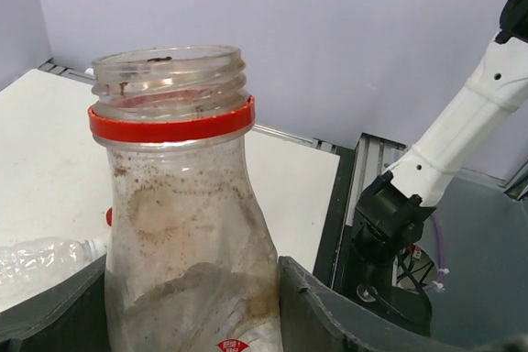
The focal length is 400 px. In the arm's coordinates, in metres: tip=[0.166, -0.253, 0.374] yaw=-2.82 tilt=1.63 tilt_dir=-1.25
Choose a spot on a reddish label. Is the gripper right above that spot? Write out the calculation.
Reddish label: at (231, 346)
Where the gripper would land: (200, 262)
Offset right in the picture ≈ 0.010 m
Offset up in the picture ≈ -0.036 m
Picture right, in the arm's axes = (cos(yaw), sin(yaw)) = (cos(-2.82), sin(-2.82)) = (-0.949, -0.316)
Picture up, in the arm's axes = (-sin(yaw), cos(yaw)) = (0.316, -0.949)
Move = offset right × picture right + offset up × picture up = 0.010 × (-0.949, -0.316) + (-0.036) × (0.316, -0.949) = (-0.021, 0.031) m
Target = tip + move = (0.166, -0.253) + (-0.021, 0.031) = (0.145, -0.222) m
Length of the move = √((-0.021)² + 0.031²) = 0.037 m
Lined up (within 0.02 m)? 0.037 ≥ 0.02, so no
